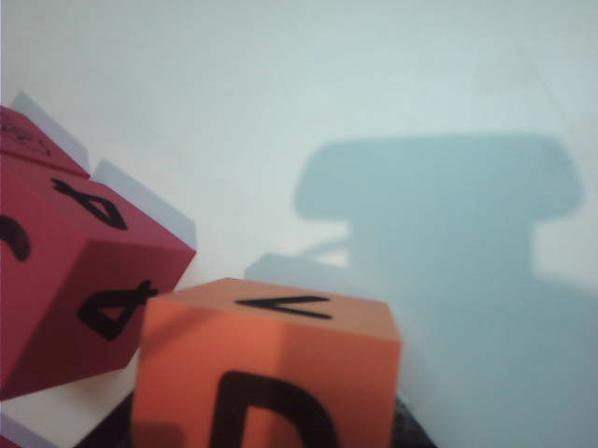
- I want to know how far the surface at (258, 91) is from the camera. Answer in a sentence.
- In camera coordinates, the surface at (258, 91) has a depth of 15.8 centimetres.
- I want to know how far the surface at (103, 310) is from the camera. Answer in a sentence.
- In camera coordinates, the surface at (103, 310) has a depth of 12.9 centimetres.
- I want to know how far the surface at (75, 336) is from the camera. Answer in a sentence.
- In camera coordinates, the surface at (75, 336) has a depth of 12.4 centimetres.
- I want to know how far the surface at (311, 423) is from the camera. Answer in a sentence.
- In camera coordinates, the surface at (311, 423) has a depth of 8.0 centimetres.
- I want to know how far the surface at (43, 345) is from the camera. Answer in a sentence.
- In camera coordinates, the surface at (43, 345) has a depth of 11.5 centimetres.
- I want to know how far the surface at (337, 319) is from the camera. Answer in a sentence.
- In camera coordinates, the surface at (337, 319) has a depth of 9.1 centimetres.
